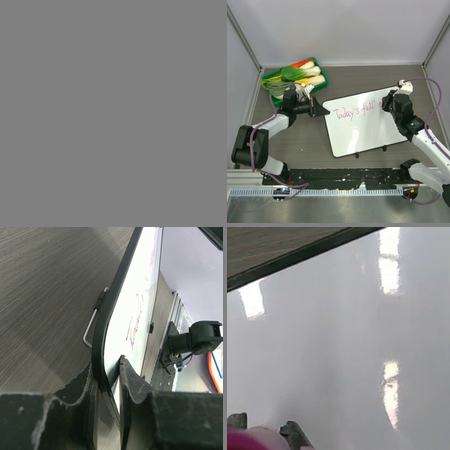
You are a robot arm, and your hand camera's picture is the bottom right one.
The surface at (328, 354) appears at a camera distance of 7.4 inches.
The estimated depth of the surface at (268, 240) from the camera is 16.5 inches.
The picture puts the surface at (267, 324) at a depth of 7.3 inches.
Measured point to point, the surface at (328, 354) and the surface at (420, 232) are 2.4 inches apart.
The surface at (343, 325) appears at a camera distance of 7.4 inches.
